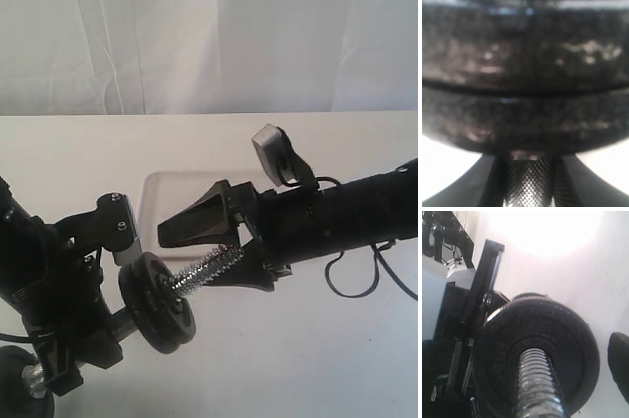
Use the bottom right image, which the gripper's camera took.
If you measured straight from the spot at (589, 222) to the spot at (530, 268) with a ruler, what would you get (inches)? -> The spot at (530, 268) lies at a distance from the spot at (589, 222) of about 6.3 inches.
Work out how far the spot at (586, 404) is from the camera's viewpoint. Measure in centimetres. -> The spot at (586, 404) lies at roughly 26.7 centimetres from the camera.
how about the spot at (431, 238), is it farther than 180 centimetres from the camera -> no
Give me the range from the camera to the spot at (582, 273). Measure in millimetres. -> The distance from the camera to the spot at (582, 273) is 297 millimetres.
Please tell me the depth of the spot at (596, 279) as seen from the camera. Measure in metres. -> From where the picture was taken, the spot at (596, 279) is about 0.274 metres away.
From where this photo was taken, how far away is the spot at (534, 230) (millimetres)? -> The distance from the camera to the spot at (534, 230) is 440 millimetres.
